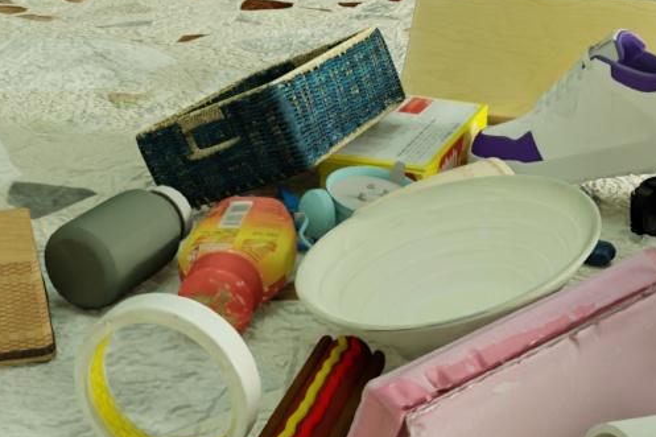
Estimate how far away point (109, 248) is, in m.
0.779
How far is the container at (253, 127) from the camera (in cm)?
96.8
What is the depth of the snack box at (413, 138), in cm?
103.1
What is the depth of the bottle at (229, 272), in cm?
79.2
